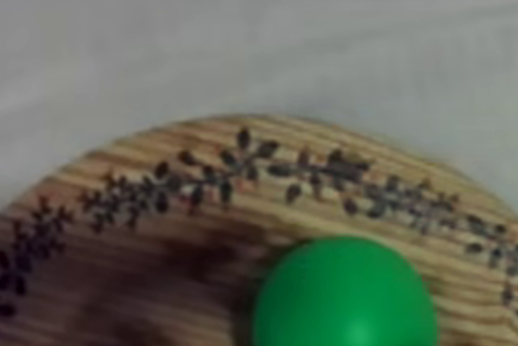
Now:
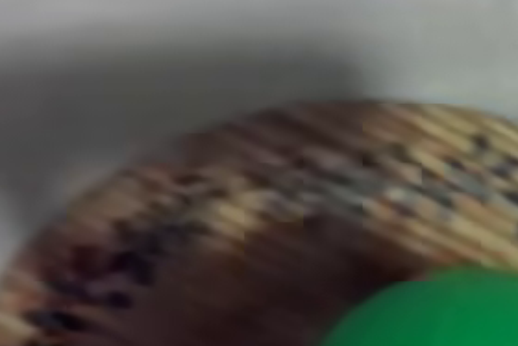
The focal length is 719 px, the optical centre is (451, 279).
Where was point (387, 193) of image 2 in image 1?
[180, 190]
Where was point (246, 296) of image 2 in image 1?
[96, 288]
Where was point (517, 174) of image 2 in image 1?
[275, 153]
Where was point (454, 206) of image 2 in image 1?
[232, 188]
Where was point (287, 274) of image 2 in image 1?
[121, 265]
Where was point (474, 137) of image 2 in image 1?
[239, 134]
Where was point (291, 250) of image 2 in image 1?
[120, 247]
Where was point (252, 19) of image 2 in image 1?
[68, 91]
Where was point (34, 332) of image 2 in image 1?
out of view
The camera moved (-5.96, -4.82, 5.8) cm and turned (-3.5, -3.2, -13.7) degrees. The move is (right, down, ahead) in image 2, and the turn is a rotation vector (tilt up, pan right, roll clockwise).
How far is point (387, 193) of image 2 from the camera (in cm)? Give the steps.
In image 1: (180, 190)
Lens distortion: too large to triangulate
Depth: about 21.0 cm
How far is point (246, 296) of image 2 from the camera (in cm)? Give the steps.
In image 1: (96, 288)
Lens distortion: too large to triangulate
Depth: about 20.2 cm
